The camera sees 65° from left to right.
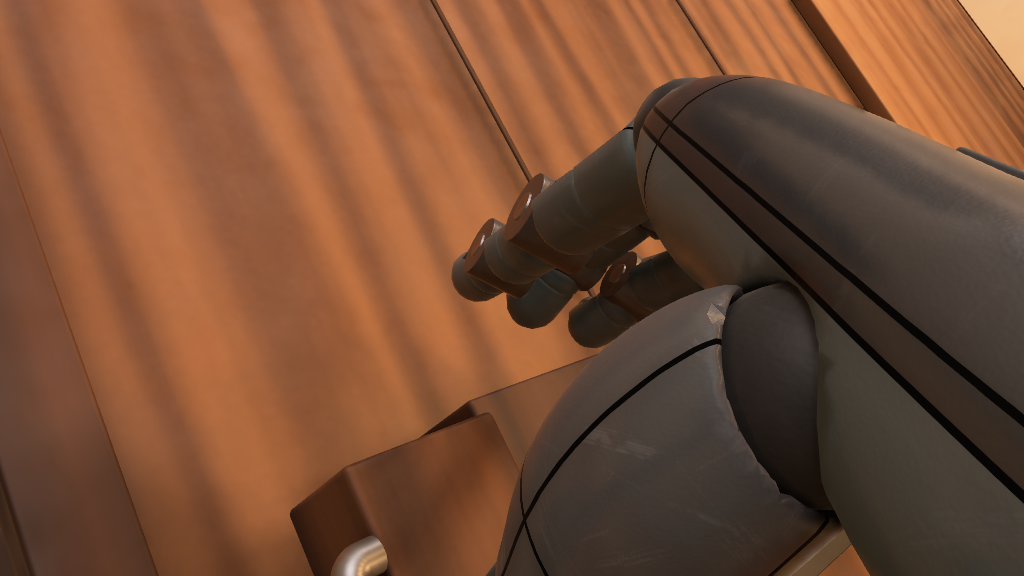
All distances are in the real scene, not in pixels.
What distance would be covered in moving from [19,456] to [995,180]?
0.802ft

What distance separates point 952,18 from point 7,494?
1.364 meters

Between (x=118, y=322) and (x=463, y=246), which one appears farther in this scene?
(x=463, y=246)

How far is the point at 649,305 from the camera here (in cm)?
22.9

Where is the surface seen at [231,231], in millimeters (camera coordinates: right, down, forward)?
(-118, -24, 334)

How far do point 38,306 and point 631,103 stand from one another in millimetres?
416

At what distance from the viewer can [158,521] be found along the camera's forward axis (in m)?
0.265

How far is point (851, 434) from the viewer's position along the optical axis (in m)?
0.074

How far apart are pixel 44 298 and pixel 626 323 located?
0.596ft

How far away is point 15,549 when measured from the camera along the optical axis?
8.77 inches

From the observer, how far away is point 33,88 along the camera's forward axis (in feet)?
1.036

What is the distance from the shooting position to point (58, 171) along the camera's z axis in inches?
12.00

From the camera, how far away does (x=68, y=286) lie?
28.6 cm

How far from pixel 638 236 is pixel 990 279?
5.85 inches

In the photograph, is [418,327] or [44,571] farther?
[418,327]

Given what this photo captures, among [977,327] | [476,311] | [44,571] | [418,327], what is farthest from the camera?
[476,311]

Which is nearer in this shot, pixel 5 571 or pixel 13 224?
pixel 13 224

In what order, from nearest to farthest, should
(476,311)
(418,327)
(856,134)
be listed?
1. (856,134)
2. (418,327)
3. (476,311)

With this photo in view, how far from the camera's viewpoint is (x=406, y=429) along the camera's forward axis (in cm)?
33.5

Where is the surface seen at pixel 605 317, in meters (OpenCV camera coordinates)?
(0.028, 0.009, 0.240)

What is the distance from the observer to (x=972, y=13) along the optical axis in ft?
14.431

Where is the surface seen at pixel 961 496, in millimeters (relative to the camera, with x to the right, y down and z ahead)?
(36, 16, 63)

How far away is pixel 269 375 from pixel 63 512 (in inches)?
3.84
